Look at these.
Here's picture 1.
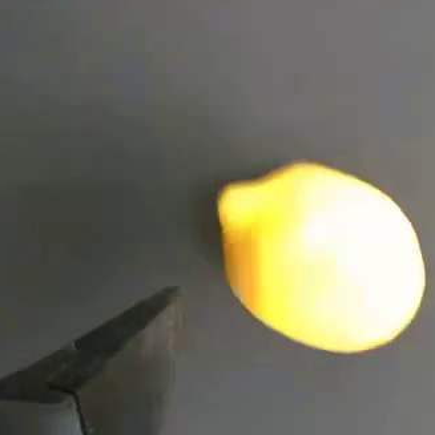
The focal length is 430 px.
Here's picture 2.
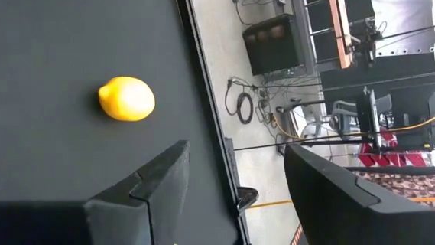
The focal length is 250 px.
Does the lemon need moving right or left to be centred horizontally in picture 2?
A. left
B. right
B
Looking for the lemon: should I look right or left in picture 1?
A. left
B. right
B
